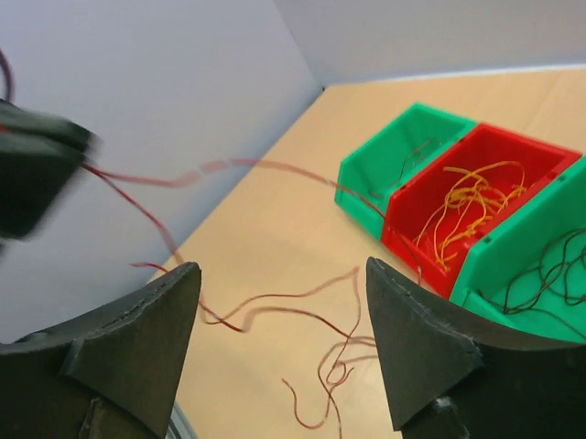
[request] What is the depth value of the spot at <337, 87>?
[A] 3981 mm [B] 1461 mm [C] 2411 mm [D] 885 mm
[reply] D
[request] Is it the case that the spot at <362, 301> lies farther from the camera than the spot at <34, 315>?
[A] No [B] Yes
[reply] A
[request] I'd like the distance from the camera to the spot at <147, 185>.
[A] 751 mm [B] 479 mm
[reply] A
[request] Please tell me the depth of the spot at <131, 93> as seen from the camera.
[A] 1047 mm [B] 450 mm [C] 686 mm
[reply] C
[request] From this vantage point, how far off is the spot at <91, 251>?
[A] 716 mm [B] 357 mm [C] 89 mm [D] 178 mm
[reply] A
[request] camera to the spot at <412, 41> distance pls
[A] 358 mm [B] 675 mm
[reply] B
